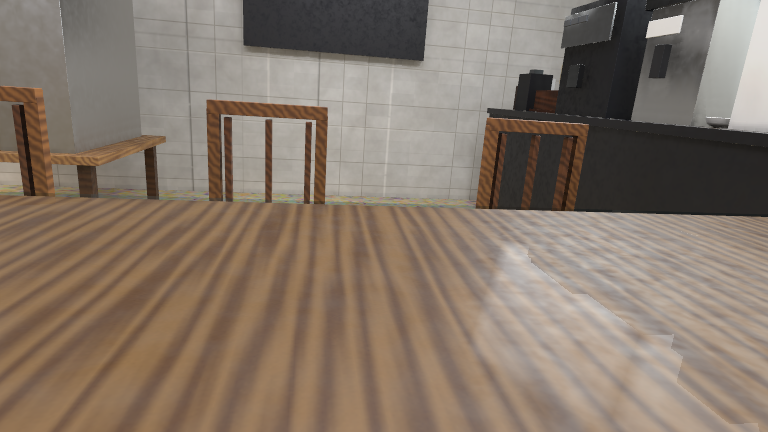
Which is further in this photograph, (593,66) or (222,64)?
(222,64)

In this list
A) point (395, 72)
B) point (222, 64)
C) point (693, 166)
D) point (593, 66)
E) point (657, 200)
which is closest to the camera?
point (693, 166)

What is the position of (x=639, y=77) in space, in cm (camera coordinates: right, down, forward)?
(155.4, -84.2, 274.1)

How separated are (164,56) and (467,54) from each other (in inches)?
113.86

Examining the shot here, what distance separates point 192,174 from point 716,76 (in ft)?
13.659

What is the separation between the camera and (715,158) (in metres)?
1.908

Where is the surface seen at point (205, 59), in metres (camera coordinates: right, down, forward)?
(-1.659, -1.454, 4.187)

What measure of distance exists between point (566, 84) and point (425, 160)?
5.997 feet

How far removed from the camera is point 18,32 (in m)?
2.366

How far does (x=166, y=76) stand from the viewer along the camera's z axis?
417.3cm

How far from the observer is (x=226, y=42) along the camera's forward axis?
164.49 inches

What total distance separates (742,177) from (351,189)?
3435mm

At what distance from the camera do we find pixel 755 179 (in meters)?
1.736

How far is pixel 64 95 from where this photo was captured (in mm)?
2477

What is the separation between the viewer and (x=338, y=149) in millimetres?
4602

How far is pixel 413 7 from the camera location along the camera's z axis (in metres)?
4.269

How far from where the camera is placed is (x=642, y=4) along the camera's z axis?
8.613ft

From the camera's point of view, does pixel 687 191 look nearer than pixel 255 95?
Yes

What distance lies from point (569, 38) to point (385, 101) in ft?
6.330

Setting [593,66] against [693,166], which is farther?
[593,66]

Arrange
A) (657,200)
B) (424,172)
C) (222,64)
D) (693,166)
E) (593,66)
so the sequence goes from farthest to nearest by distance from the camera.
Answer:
(424,172) > (222,64) > (593,66) > (657,200) > (693,166)

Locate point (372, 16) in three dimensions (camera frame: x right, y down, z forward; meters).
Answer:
(-0.108, -1.873, 4.232)

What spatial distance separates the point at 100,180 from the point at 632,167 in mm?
4472
